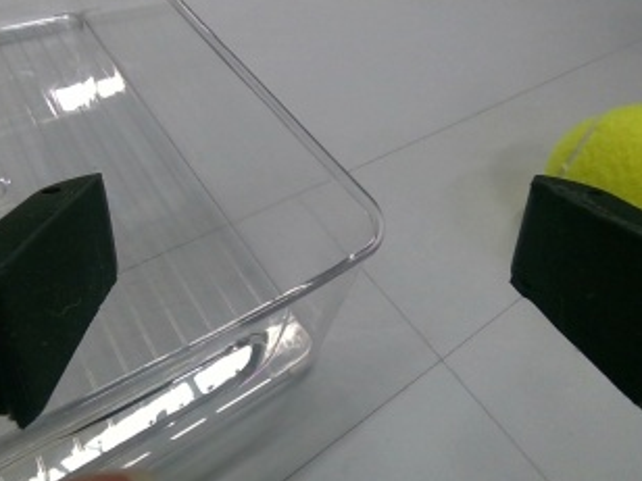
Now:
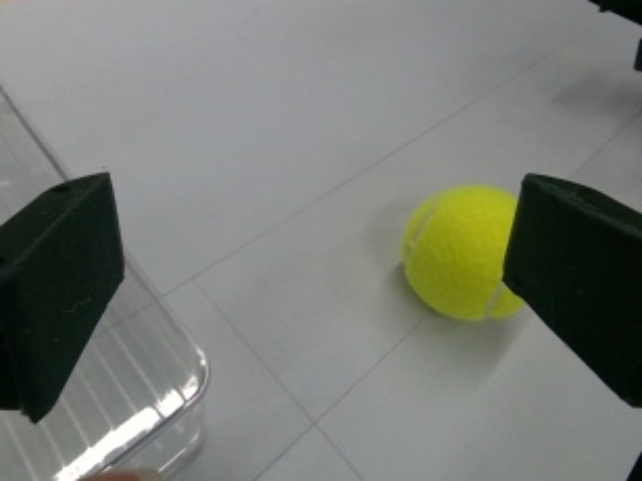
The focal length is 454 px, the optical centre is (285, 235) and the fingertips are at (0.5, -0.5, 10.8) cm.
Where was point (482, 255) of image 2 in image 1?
out of view
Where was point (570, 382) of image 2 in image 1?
out of view
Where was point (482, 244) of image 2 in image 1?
out of view
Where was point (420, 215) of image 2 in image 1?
[575, 136]
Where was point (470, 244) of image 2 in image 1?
out of view
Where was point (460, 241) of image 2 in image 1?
[641, 156]
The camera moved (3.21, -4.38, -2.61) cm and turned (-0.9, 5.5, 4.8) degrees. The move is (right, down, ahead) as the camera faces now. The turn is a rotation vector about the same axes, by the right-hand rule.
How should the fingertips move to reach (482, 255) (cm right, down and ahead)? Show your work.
Same point in image 1: out of view, so can't triangulate
Depth ~ 19.5 cm
Right of the camera = (x - centre x) * depth / focal length = (482 - 285) * 19.5 / 454 = 8.5 cm
Down from the camera = (y - centre y) * depth / focal length = (255 - 235) * 19.5 / 454 = 0.9 cm
From the fingertips = (right, down, depth) - fingertips = (8.5, 0.9, 19.5) - (0.5, -0.5, 10.8) = (8.0, 1.4, 8.7) cm
Between the fingers? no
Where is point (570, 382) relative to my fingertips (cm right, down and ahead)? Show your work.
Same point in image 1: out of view, so can't triangulate
Depth ~ 22.9 cm
Right of the camera ~ 14.5 cm
Down from the camera ~ 7.5 cm
From the fingertips = (right, down, depth) - fingertips = (14.5, 7.5, 22.9) - (0.5, -0.5, 10.8) = (14.0, 8.0, 12.1) cm
Between the fingers? no
